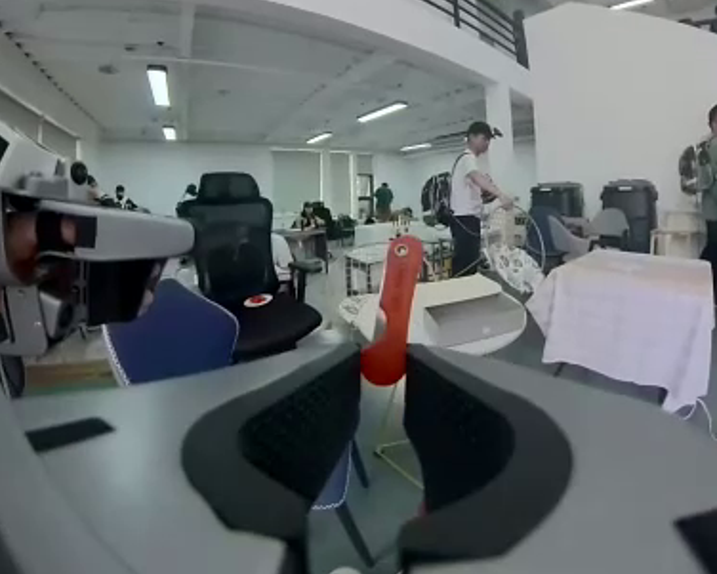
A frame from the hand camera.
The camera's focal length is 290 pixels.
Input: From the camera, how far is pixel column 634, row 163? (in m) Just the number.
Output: 2.23
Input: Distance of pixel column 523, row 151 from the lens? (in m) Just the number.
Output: 4.99
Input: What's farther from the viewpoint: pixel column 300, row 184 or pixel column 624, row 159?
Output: pixel column 300, row 184
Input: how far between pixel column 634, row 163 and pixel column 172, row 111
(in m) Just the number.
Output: 6.53
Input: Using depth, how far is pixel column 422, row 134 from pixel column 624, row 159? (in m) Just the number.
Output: 3.96
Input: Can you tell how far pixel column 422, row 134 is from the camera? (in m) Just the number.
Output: 5.32
